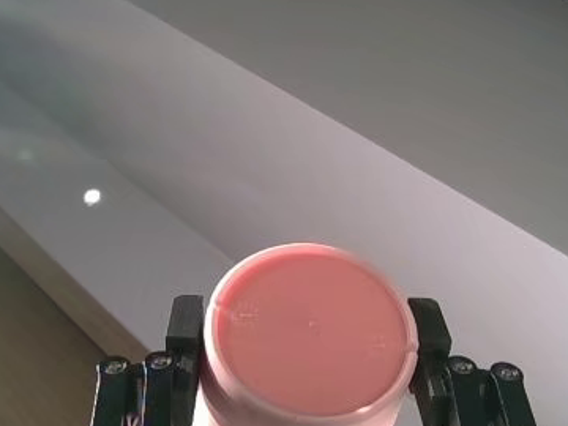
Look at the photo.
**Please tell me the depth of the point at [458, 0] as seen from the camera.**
about 0.845 metres

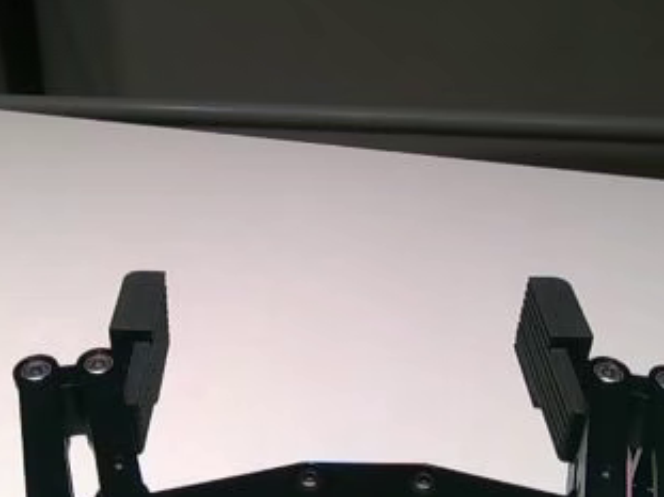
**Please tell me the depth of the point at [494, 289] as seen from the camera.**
about 0.366 metres

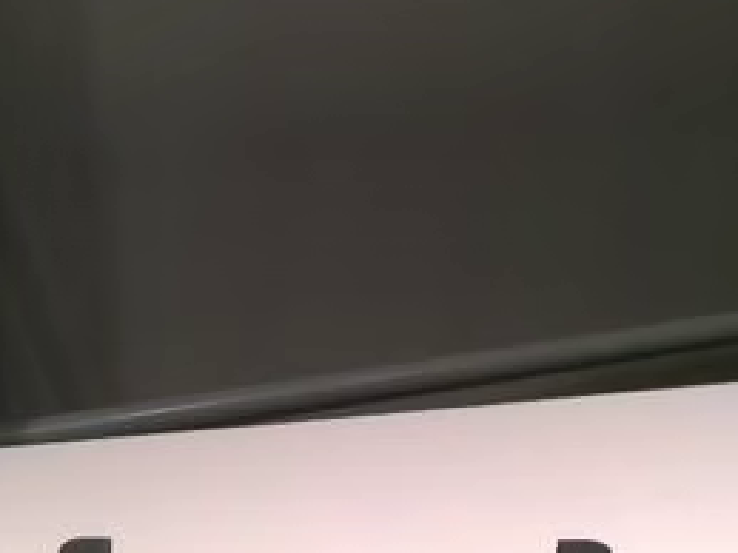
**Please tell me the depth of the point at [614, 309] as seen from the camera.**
about 1.070 metres

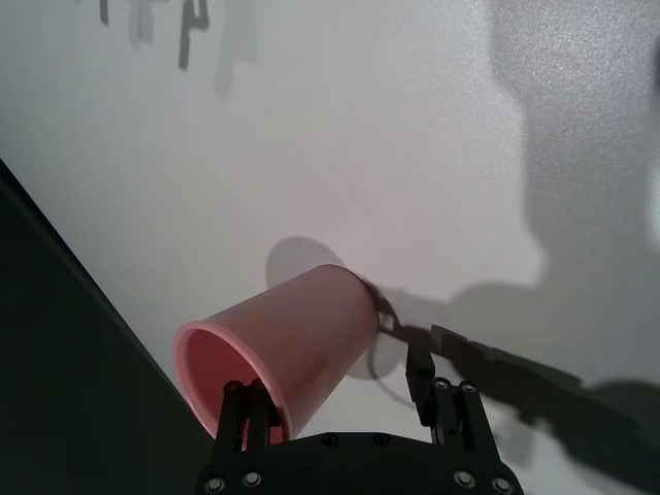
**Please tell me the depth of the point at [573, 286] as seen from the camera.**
about 0.148 metres

